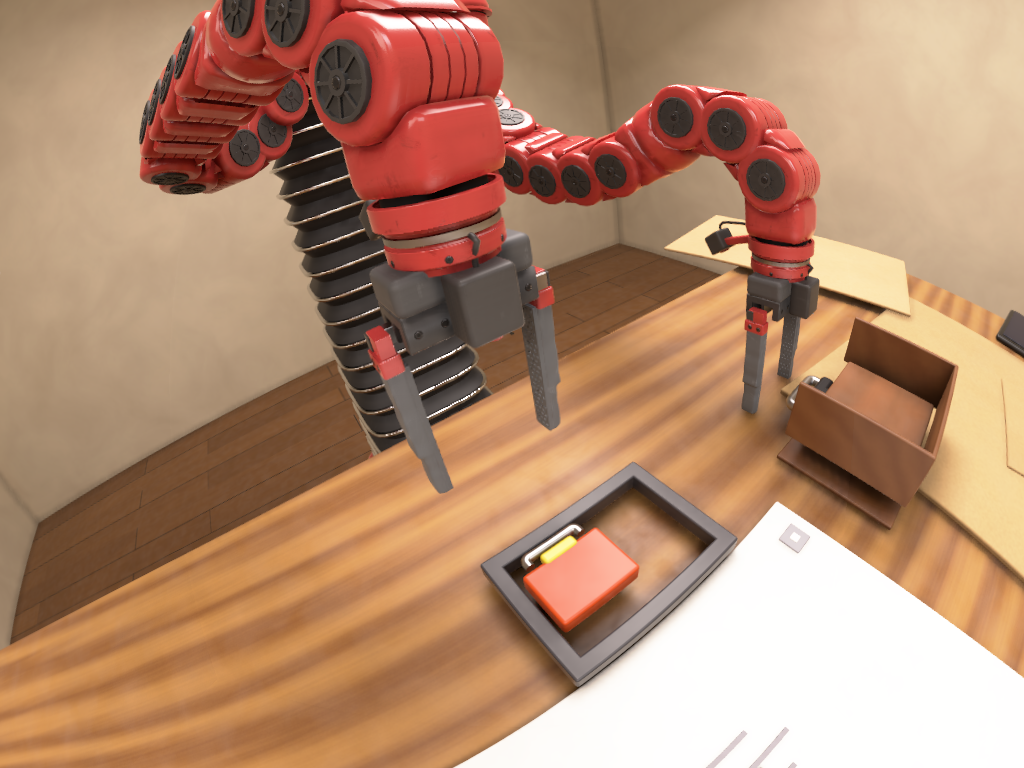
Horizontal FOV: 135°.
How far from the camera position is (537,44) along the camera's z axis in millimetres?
2040

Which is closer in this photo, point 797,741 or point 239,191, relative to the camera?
point 797,741

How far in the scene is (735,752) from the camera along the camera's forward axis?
0.176 m

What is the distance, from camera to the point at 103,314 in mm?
1409

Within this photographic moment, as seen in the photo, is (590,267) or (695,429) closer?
(695,429)

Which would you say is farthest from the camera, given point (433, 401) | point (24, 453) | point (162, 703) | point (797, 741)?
point (24, 453)

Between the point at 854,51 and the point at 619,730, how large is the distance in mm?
2405

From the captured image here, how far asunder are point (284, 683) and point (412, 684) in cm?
11.1

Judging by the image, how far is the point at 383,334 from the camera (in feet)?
0.707

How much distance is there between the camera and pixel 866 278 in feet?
2.025

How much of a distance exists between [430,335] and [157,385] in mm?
2313

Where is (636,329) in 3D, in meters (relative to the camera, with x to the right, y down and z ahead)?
(0.178, -0.078, 0.604)

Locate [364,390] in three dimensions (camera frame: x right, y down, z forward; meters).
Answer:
(-0.333, 0.015, 0.947)

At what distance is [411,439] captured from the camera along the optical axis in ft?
0.815

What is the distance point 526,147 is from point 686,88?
0.253 meters

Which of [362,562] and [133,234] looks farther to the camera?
[133,234]

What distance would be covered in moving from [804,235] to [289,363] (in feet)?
7.586

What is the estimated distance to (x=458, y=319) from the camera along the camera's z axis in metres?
0.205

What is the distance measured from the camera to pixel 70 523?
1.395 m

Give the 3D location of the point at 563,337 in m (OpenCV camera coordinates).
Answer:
(0.248, -0.224, 2.085)

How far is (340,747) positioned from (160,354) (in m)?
2.214

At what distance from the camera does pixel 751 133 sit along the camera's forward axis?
29.4cm

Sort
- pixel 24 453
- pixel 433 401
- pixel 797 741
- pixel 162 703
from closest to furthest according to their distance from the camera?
pixel 797 741 → pixel 162 703 → pixel 433 401 → pixel 24 453
